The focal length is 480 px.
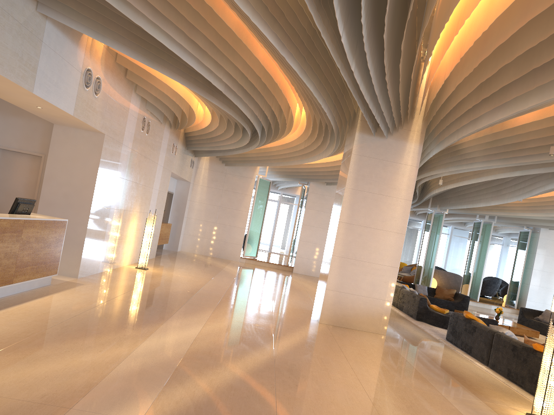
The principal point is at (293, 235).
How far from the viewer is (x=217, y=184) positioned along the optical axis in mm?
18343

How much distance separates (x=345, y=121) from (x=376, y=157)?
3.64 feet

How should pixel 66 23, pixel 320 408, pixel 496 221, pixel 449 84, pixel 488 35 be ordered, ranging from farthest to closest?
1. pixel 496 221
2. pixel 449 84
3. pixel 66 23
4. pixel 488 35
5. pixel 320 408

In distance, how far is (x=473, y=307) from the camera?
18.4 m

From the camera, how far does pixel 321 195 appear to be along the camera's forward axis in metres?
18.3

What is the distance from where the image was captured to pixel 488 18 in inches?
191

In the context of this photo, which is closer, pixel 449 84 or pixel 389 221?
pixel 449 84

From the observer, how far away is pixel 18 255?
6279 mm

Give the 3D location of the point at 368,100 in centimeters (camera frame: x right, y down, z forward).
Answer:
(104, -188, 669)

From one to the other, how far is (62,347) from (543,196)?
13.5 metres

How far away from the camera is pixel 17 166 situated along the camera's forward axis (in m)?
8.69

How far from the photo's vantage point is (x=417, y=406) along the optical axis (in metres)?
5.00

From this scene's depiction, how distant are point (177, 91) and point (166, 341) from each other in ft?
20.1

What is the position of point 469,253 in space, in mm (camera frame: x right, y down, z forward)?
(7228, 741, 19736)

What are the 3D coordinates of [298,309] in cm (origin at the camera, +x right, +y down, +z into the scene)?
(10, 152, 980)

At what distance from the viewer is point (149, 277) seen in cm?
1021

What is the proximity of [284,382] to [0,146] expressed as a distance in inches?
276

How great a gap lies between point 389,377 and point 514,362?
2192 mm

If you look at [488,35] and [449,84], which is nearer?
[488,35]

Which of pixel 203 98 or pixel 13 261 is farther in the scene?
pixel 203 98

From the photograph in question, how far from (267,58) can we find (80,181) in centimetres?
394

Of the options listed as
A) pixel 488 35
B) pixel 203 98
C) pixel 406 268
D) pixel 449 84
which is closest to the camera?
pixel 488 35

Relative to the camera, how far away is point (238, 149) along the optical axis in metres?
14.1
